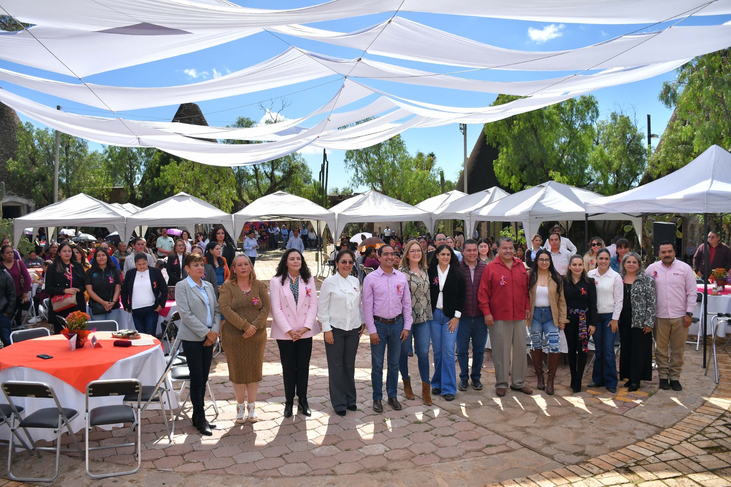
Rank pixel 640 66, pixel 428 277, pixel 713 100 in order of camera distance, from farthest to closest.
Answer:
pixel 713 100 > pixel 640 66 > pixel 428 277

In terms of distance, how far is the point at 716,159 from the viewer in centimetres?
668

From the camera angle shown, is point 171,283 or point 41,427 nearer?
point 41,427

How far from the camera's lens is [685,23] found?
4977 mm

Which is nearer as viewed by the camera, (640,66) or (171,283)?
(640,66)

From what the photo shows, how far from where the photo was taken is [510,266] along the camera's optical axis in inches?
215

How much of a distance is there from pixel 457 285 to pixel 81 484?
3.68 metres

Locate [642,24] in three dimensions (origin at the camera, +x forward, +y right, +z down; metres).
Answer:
(4.78, 2.65, -2.10)

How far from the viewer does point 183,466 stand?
12.6 feet

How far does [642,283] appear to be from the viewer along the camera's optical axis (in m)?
5.48

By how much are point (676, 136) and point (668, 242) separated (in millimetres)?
12963

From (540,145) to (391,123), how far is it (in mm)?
15074

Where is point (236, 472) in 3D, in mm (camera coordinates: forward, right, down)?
(3738, -964, 1717)

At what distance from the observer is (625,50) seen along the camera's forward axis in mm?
5211

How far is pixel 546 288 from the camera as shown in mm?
5480

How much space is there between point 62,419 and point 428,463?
279cm

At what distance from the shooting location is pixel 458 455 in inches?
158

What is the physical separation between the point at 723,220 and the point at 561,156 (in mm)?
8357

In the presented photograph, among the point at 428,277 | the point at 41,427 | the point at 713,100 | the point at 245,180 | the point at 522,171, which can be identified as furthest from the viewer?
the point at 245,180

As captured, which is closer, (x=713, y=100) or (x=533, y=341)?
(x=533, y=341)

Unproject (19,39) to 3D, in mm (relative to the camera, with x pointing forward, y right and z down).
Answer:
(4590, -3185, -1877)

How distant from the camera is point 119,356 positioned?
4.30 metres

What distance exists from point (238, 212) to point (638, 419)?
11.5 meters
